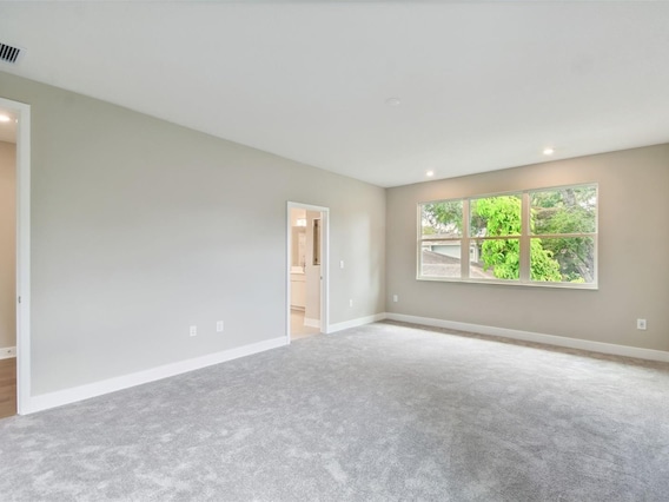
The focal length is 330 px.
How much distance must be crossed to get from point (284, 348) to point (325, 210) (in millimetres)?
2292

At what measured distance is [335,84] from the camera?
9.02 ft

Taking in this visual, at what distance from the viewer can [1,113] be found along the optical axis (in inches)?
135

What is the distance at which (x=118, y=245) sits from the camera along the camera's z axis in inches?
131

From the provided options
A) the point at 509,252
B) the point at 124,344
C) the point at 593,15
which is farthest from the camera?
the point at 509,252

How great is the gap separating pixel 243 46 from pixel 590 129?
12.2 feet

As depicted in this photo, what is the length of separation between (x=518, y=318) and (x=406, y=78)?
418cm

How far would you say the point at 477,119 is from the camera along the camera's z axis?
11.1 ft

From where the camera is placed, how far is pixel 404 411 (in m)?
2.69

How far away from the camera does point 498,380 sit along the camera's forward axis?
11.0 feet

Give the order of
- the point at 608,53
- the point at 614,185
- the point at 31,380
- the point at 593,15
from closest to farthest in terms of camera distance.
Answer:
the point at 593,15
the point at 608,53
the point at 31,380
the point at 614,185

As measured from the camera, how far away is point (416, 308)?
6363mm

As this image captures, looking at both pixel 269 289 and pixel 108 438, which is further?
pixel 269 289

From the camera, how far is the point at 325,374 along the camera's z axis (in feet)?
11.9

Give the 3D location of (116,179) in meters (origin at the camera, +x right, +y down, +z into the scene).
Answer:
(-2.12, -0.69, 3.31)

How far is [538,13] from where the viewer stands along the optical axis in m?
1.87

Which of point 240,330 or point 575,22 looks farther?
point 240,330

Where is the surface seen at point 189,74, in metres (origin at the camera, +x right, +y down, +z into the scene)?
(-1.16, -1.41, 2.69)

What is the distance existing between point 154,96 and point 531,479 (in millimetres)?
4079

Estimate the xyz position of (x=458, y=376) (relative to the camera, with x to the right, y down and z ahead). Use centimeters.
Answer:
(134, 135, 348)

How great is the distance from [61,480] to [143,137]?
295 centimetres

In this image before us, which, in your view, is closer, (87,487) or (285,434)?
(87,487)

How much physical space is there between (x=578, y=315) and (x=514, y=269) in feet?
3.53
